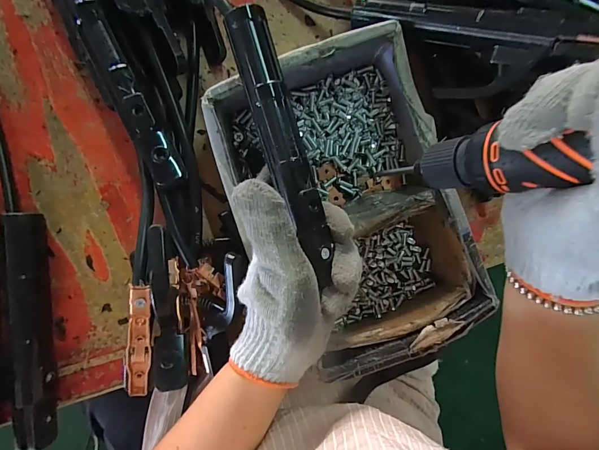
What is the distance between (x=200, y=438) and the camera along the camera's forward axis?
22.5cm

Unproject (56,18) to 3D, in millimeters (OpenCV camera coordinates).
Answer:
(-212, -180, 292)

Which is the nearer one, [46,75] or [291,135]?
[291,135]

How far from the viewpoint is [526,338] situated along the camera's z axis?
22.5 cm

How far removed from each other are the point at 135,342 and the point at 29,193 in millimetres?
164

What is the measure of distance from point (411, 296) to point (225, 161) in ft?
0.710

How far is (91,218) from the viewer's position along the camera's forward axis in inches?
11.73

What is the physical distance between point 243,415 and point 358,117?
0.858 ft

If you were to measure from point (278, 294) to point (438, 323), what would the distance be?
15.4 cm

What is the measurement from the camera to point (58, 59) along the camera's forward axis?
0.293 m

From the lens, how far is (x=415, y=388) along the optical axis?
0.417 metres

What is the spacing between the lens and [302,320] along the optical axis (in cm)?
21.1

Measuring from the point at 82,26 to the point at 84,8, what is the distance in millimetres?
13

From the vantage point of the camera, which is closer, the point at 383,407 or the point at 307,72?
the point at 307,72

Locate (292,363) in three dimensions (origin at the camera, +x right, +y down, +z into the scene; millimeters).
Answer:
(-5, 91, 221)

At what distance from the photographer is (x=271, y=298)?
0.209 meters

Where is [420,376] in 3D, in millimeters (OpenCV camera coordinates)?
(159, 200, 442)

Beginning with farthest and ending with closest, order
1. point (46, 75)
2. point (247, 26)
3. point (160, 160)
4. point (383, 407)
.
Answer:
point (383, 407) → point (46, 75) → point (160, 160) → point (247, 26)

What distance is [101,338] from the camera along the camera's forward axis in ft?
0.990

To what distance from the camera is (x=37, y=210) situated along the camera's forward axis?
291 millimetres

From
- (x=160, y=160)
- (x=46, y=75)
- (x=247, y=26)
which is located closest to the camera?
(x=247, y=26)

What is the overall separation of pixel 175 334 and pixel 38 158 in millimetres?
196

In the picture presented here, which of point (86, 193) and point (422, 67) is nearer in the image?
point (86, 193)
